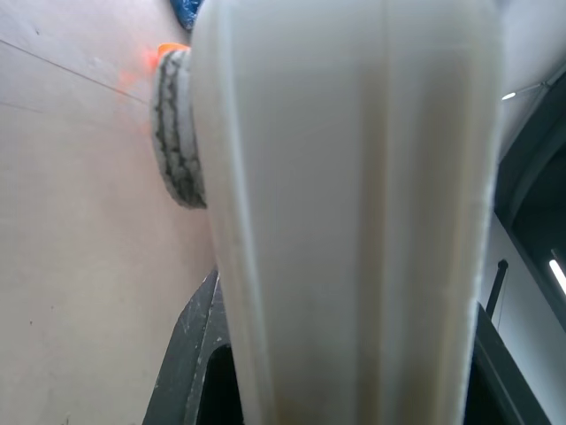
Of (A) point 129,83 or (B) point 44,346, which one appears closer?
(B) point 44,346

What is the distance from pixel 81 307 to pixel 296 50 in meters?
0.163

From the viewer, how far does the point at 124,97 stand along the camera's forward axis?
0.255 m

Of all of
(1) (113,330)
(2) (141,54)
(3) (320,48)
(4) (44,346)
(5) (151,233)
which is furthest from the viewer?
(2) (141,54)

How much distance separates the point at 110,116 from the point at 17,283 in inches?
5.24

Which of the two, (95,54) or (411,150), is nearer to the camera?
(411,150)

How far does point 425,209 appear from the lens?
5.8cm

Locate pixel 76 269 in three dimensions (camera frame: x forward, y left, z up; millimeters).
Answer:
(168, 100, -27)

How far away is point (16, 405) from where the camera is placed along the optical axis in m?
0.123

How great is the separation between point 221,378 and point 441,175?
0.051 meters

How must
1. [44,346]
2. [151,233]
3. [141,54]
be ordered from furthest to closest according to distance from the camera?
[141,54] → [151,233] → [44,346]

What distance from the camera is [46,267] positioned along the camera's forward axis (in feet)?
0.502

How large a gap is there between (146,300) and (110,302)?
0.090 feet

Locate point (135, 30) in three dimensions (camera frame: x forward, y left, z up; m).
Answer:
(0.307, 0.131, 0.164)

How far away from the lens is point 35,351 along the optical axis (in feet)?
0.446

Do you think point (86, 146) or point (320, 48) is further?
point (86, 146)

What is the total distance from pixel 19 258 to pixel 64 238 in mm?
25

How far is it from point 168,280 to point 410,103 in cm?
21.3

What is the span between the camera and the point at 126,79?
267 millimetres

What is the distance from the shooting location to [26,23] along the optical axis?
0.618 ft

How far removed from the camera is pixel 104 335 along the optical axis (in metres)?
0.171

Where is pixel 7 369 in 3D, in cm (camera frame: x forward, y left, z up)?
(12.5, 10.0, -5.6)

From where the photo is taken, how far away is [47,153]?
6.79 inches
